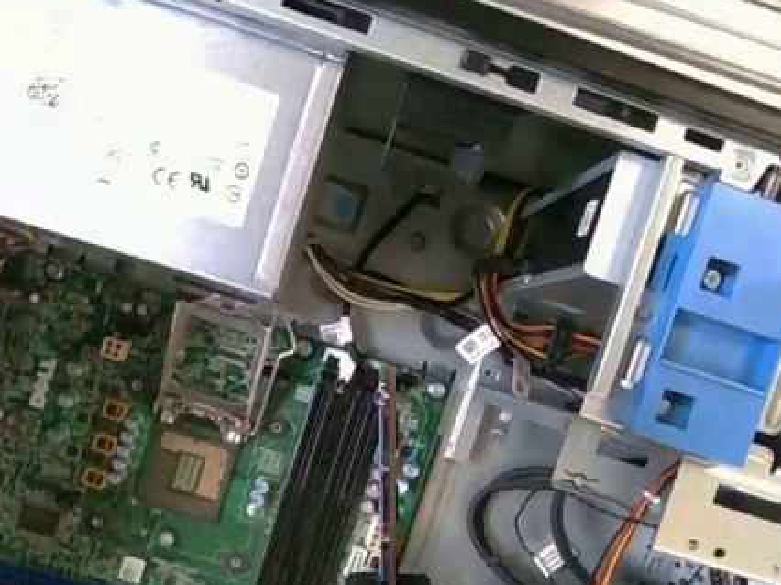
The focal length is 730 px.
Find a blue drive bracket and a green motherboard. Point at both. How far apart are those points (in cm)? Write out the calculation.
Blue drive bracket: pixel (726, 285), depth ≈ 22.7 cm
Green motherboard: pixel (120, 501), depth ≈ 37.7 cm
Offset in the image plane ≈ 25.3 cm
Depth offset = 37.7 - 22.7 = 15.0 cm
Straight-line distance = √(offset in the image plane² + depth offset²) = √(25.3² + 15.0²) = 29.4 cm
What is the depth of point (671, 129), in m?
0.221
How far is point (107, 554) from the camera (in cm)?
38.0
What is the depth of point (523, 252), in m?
0.316
